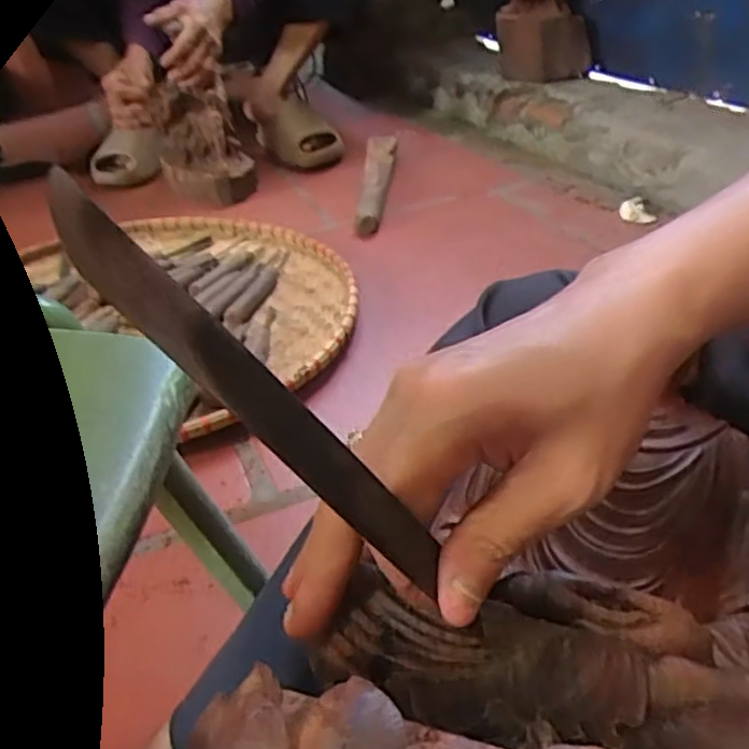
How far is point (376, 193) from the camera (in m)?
1.09
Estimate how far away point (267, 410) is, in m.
0.17
